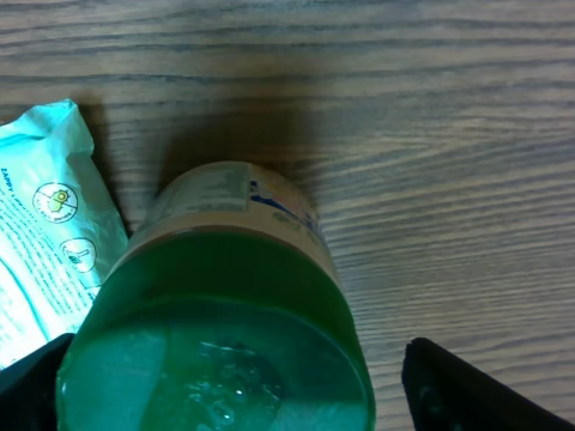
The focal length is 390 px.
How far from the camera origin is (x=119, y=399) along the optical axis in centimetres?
7.0

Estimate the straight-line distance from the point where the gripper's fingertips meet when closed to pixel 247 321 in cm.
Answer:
3.0

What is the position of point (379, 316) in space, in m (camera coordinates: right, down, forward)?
(0.040, 0.044, 0.175)

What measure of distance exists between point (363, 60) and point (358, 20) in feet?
0.04

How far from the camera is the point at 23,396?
2.53 inches

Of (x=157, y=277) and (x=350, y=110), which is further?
(x=350, y=110)

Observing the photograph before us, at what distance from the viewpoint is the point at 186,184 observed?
12.2 centimetres

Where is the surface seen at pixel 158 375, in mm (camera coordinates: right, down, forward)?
(-24, 29, 69)

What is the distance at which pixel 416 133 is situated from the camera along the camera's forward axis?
0.14 m

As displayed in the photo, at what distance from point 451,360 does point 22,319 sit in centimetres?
14.1

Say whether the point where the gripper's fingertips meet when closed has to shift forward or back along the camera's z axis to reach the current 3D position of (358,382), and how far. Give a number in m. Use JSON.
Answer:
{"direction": "back", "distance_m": 0.019}

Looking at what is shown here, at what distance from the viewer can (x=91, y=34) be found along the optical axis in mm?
120

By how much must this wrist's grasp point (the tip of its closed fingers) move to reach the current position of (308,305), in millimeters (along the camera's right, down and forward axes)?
(13, -17, -20)

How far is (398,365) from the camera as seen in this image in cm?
18.7

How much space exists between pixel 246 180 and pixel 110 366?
0.228ft

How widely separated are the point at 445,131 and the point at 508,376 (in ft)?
0.42

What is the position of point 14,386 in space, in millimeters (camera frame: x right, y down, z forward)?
(-47, 30, 63)

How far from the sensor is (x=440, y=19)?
129mm

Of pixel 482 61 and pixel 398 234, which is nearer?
pixel 482 61

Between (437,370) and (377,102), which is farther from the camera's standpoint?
(377,102)

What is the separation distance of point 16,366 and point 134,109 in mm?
91

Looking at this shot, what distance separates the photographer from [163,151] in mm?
138

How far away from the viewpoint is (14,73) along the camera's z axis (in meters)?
0.12

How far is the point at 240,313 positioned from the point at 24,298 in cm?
10.7

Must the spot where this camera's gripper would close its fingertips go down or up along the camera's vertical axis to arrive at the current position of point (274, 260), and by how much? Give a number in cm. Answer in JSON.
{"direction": "up", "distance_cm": 2.5}

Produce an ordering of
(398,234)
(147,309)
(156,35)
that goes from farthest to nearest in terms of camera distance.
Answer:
1. (398,234)
2. (156,35)
3. (147,309)

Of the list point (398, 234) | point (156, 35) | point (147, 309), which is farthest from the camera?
point (398, 234)
